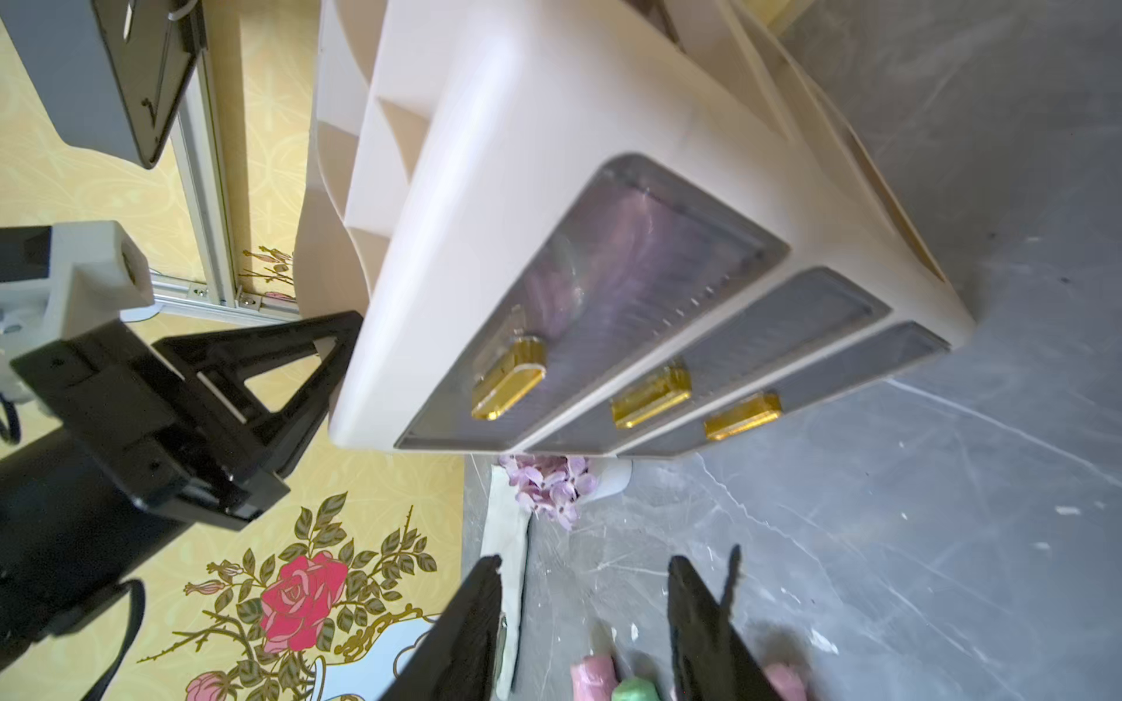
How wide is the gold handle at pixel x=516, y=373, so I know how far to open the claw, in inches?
0.6 inches
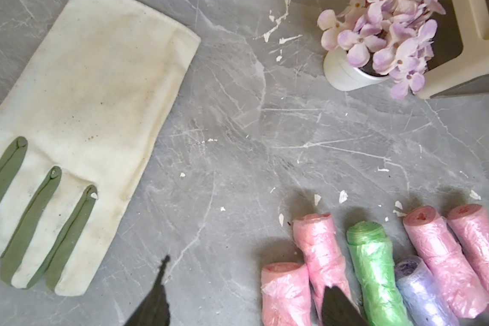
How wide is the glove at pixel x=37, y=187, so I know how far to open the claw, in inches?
5.2 inches
